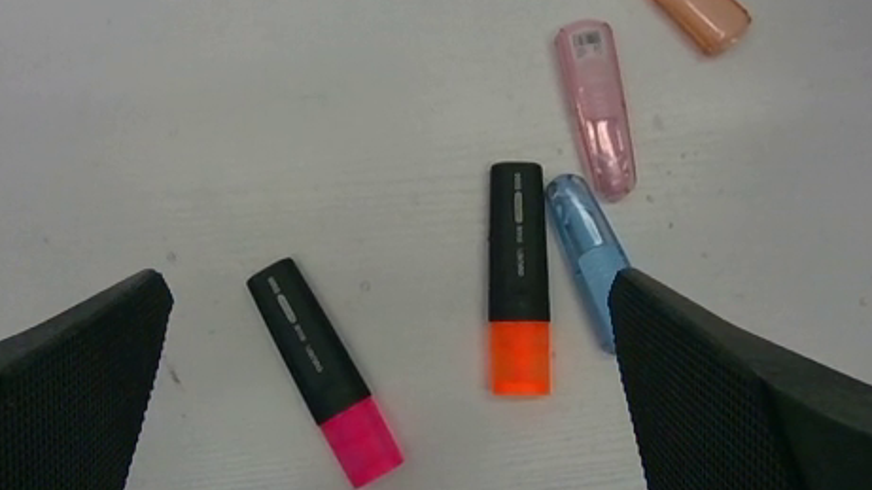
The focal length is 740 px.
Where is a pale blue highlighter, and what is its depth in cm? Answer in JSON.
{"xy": [585, 231], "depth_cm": 33.3}
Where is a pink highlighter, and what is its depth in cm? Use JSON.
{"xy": [328, 373], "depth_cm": 32.2}
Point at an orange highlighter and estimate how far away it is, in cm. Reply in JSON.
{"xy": [519, 280], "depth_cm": 32.7}
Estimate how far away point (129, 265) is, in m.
0.346
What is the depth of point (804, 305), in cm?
33.8
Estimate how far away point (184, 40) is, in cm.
36.4
